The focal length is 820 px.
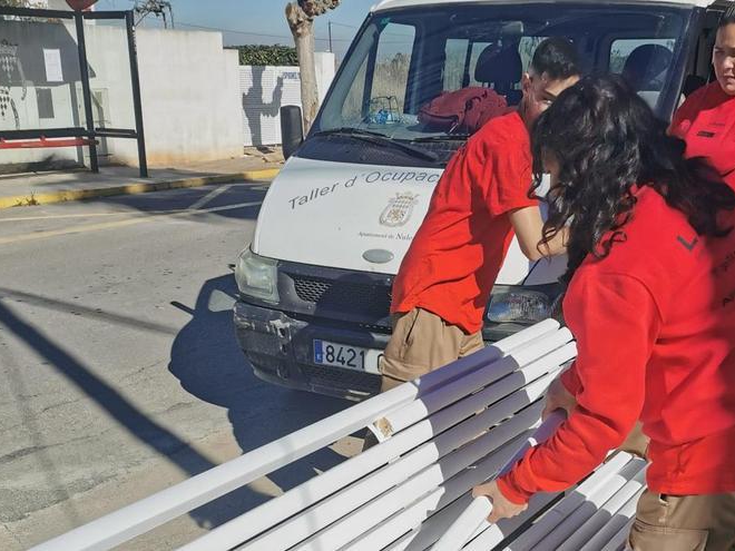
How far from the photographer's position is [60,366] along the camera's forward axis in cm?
541

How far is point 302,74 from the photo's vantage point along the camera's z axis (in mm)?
17581

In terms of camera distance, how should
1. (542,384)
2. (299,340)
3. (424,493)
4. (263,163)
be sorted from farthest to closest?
(263,163) → (299,340) → (542,384) → (424,493)

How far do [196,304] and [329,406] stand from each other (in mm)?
2445

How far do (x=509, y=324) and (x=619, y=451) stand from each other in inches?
30.2

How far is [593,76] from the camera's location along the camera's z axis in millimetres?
1713

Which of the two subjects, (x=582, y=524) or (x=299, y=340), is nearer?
(x=582, y=524)

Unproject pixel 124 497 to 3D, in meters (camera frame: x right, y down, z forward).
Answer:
(-1.10, 1.01, 3.74)

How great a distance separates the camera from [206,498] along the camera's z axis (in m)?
1.73

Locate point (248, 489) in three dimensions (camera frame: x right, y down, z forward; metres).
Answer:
(-0.55, 0.99, 3.83)

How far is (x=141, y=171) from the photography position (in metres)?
14.9

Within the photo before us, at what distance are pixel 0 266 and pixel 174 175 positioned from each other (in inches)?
299

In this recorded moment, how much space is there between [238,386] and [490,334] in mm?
2093

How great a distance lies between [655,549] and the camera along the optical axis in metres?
1.84

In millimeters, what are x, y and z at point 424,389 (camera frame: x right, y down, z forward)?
(170, 337, 2436)

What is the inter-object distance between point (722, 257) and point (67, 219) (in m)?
10.3

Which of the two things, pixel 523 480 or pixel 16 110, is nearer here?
pixel 523 480

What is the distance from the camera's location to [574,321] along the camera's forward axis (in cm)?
167

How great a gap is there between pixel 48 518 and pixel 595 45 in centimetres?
341

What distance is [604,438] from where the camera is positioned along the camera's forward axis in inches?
65.1

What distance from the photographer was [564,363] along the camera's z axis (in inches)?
119

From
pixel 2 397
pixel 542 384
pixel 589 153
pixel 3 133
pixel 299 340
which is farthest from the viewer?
pixel 3 133

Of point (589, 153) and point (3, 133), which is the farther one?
point (3, 133)
